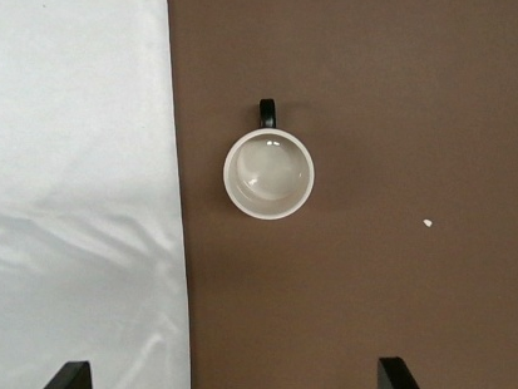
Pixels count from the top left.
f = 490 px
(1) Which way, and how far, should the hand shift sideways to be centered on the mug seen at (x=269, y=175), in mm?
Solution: 15 mm right.
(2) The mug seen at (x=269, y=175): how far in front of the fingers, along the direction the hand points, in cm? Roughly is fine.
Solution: 43 cm.
